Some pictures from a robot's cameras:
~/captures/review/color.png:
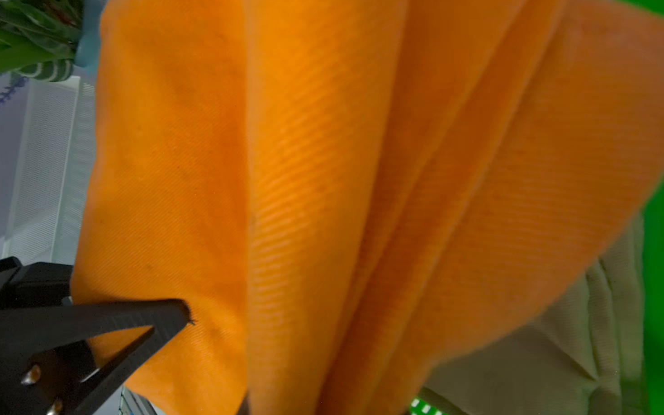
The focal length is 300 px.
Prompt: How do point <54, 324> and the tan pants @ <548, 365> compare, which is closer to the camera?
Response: point <54, 324>

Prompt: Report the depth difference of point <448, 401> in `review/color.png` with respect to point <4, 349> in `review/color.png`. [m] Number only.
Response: 0.051

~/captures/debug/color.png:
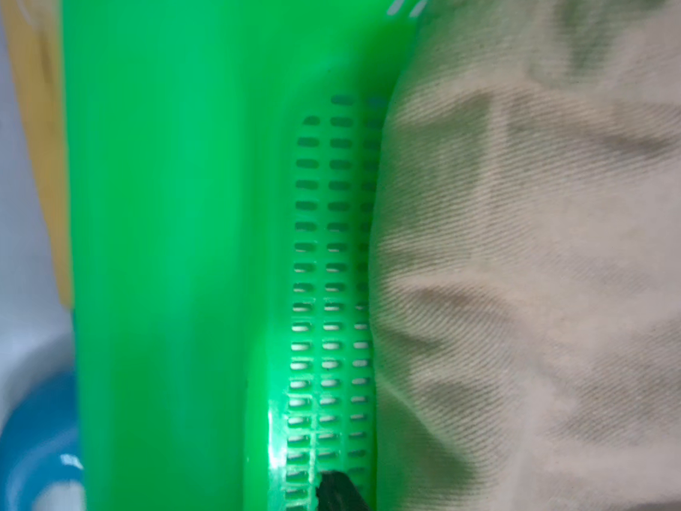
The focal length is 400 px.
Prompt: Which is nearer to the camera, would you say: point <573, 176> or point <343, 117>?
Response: point <573, 176>

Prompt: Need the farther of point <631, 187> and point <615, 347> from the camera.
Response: point <615, 347>

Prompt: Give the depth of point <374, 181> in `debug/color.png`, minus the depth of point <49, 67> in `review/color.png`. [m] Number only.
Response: -0.129

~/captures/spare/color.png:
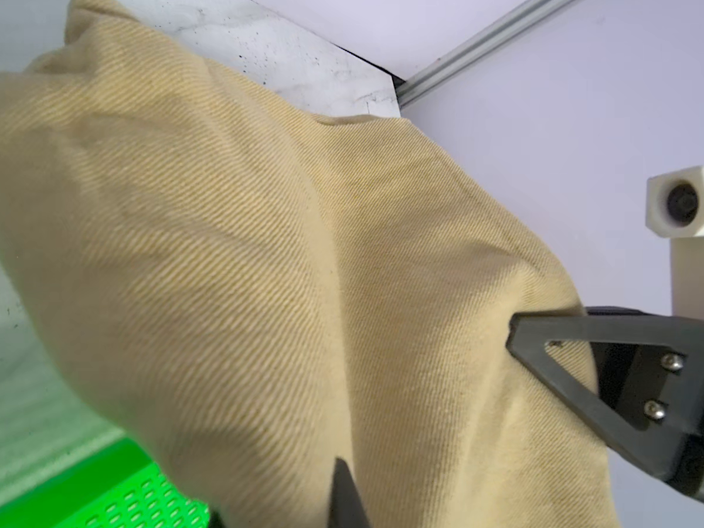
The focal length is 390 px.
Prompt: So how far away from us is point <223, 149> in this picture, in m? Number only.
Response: 0.118

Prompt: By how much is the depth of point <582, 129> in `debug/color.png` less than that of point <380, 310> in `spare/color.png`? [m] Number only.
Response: 0.086

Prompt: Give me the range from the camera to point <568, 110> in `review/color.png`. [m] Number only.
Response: 0.077

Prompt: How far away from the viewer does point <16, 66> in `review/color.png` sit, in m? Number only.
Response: 0.244

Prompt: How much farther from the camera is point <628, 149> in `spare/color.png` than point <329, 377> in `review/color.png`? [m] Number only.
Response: 0.519

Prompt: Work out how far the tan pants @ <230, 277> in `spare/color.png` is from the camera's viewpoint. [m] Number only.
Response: 0.087

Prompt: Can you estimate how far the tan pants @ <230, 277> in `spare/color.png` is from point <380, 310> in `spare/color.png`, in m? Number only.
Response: 0.122

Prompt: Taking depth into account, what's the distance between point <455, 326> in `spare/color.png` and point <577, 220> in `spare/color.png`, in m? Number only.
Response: 0.533

